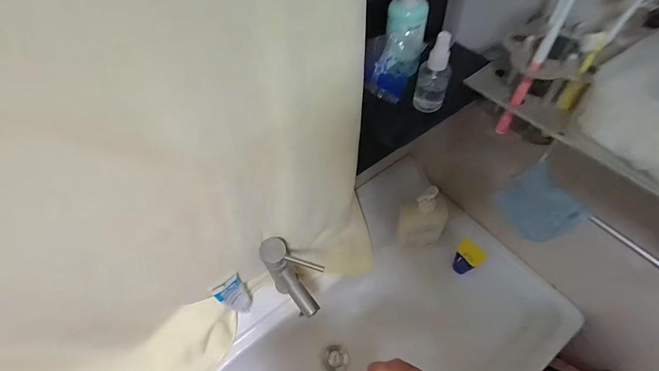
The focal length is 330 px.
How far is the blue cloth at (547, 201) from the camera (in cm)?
41.0
